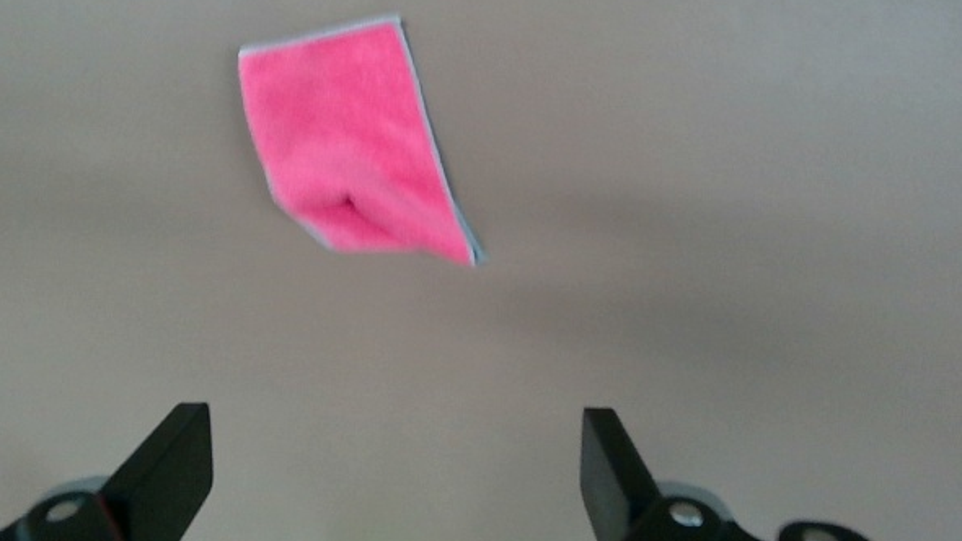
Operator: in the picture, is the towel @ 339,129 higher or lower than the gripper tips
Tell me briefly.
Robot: The towel @ 339,129 is higher in the picture.
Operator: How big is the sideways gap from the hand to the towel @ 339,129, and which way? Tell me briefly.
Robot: To line the gripper up with the towel @ 339,129, it needs to move 69 mm left.
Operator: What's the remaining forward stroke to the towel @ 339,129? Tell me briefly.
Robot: Along the tool axis, the towel @ 339,129 sits beyond the tool tip by 352 mm.
